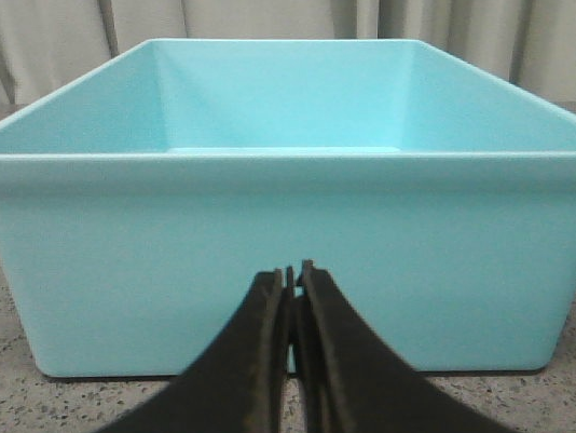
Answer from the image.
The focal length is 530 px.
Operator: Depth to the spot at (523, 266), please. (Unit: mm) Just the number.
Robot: 203
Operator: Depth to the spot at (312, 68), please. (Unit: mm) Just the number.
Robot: 465
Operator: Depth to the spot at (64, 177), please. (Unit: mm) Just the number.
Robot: 181
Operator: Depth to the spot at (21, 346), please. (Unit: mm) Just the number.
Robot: 250
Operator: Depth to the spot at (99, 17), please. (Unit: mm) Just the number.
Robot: 619
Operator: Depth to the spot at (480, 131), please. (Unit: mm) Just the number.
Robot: 306
